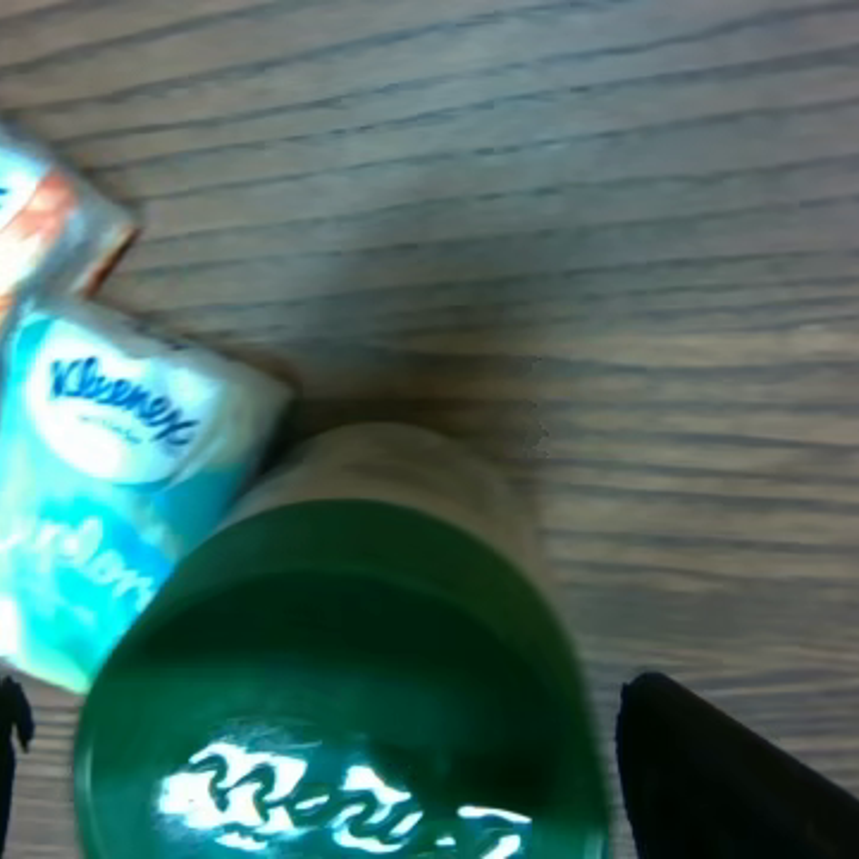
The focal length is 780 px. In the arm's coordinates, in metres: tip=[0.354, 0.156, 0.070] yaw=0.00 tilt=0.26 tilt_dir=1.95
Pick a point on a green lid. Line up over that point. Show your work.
Green lid: pixel (332, 714)
Going straight down, the gripper lands at: (332, 710)
Offset right in the picture: about 0.001 m
Offset up in the picture: about 0.005 m
Picture right, in the arm's axes = (cos(yaw), sin(yaw)) = (cos(0.00), sin(0.00)) = (1.000, 0.000)
Picture up, in the arm's axes = (-sin(yaw), cos(yaw)) = (0.000, 1.000)
Move = offset right * picture right + offset up * picture up = 0.001 * (1.000, 0.000) + 0.005 * (0.000, 1.000) = (0.001, 0.005) m
Target = tip + move = (0.354, 0.156) + (0.001, 0.005) = (0.355, 0.161) m
Distance to move = sqrt(0.001^2 + 0.005^2) = 0.005 m
Lined up to begin with (within 0.02 m)? 0.005 < 0.02, so yes
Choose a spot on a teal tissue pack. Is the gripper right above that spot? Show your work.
Teal tissue pack: pixel (137, 425)
Going straight down, the gripper lands at: (332, 710)
Offset right in the picture: about -0.041 m
Offset up in the picture: about 0.025 m
Picture right, in the arm's axes = (cos(yaw), sin(yaw)) = (cos(0.00), sin(0.00)) = (1.000, 0.000)
Picture up, in the arm's axes = (-sin(yaw), cos(yaw)) = (0.000, 1.000)
Move = offset right * picture right + offset up * picture up = -0.041 * (1.000, 0.000) + 0.025 * (0.000, 1.000) = (-0.041, 0.025) m
Target = tip + move = (0.354, 0.156) + (-0.041, 0.025) = (0.313, 0.181) m
Distance to move = sqrt((-0.041)^2 + 0.025^2) = 0.048 m
Lined up (within 0.02 m)? 0.048 >= 0.02, so no
